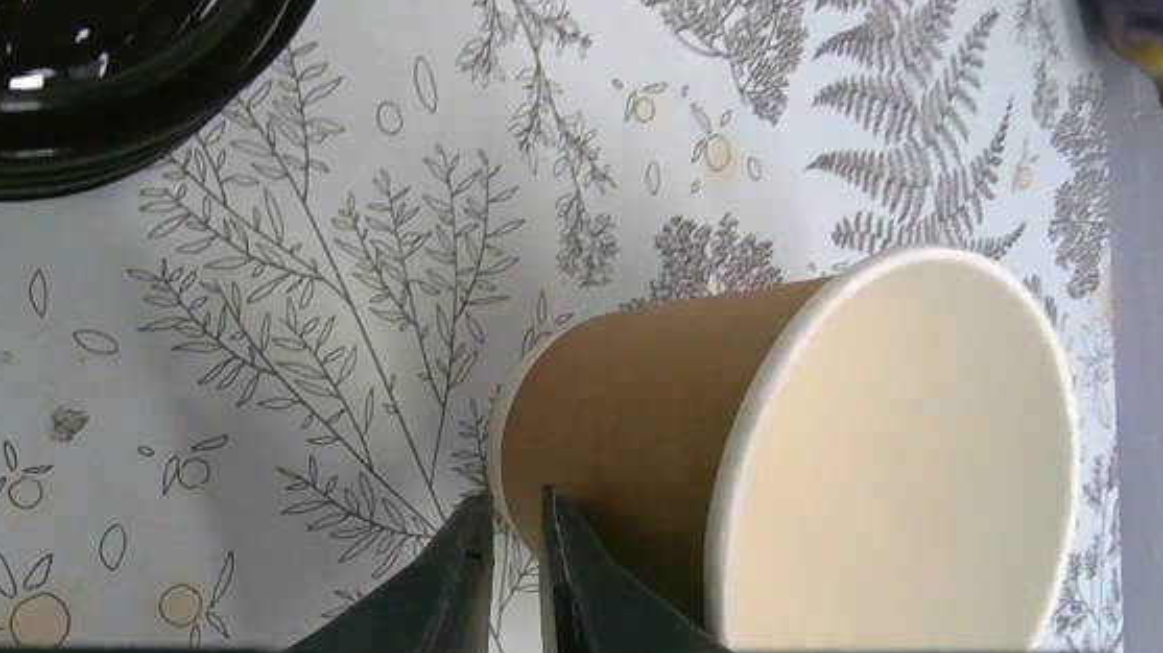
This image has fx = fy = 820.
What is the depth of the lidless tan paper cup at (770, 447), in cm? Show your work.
Real size ≈ 11.5 cm
Edges: (493, 445), (1076, 450)
Apparent size = √((1076 − 493)² + (450 − 445)²) = 583 px
Distance from the camera = focal length × real size / apparent size = 820 × 11.5 / 583 = 16.2 cm
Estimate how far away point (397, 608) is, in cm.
9.2
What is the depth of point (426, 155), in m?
0.176
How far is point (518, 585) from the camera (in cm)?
20.0
